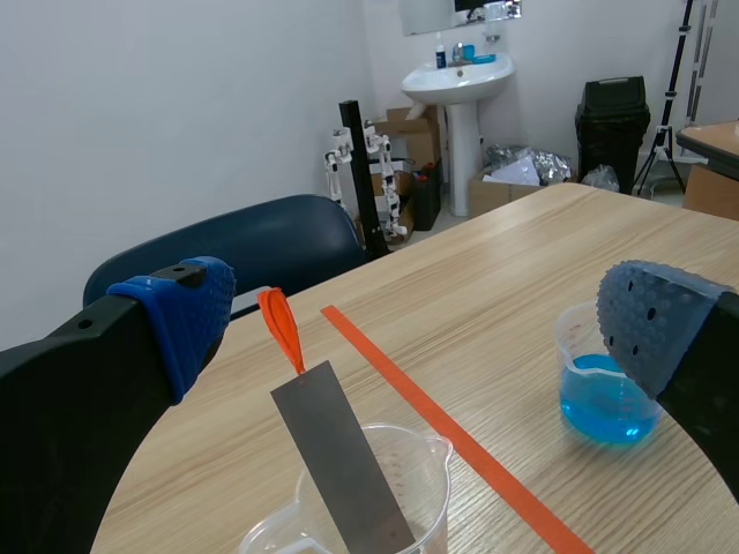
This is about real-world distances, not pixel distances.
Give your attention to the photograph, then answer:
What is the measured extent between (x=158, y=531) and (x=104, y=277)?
406 mm

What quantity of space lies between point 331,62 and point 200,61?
89.9 centimetres

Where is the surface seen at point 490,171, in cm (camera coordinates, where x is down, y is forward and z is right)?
(-60.2, 239.5, 61.6)

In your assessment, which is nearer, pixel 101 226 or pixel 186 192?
pixel 101 226

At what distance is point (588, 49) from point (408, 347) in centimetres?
229.7

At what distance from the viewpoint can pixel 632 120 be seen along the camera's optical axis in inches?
82.65

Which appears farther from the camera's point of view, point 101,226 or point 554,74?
point 554,74

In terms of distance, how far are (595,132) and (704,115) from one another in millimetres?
465

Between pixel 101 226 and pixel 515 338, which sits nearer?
pixel 515 338

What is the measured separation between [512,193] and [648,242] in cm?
168.3

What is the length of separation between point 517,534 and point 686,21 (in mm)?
2377

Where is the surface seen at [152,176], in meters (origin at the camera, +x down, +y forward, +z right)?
(-0.285, 1.174, -0.574)

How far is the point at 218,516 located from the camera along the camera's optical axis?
0.357 meters

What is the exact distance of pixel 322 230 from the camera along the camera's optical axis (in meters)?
0.750

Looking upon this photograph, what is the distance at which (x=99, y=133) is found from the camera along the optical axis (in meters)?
1.041

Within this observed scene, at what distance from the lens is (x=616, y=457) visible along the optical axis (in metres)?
0.350

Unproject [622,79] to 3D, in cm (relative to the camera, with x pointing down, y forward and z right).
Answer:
(-98.3, 213.8, 118.7)

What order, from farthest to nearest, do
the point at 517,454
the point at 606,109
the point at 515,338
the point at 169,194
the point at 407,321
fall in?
the point at 606,109, the point at 169,194, the point at 407,321, the point at 515,338, the point at 517,454

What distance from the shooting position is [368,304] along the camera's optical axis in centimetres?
58.4

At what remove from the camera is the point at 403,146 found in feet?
8.317

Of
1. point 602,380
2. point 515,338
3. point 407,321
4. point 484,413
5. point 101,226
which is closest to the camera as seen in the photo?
point 602,380

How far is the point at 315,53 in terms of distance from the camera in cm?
191.9

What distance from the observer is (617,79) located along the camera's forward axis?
7.057ft
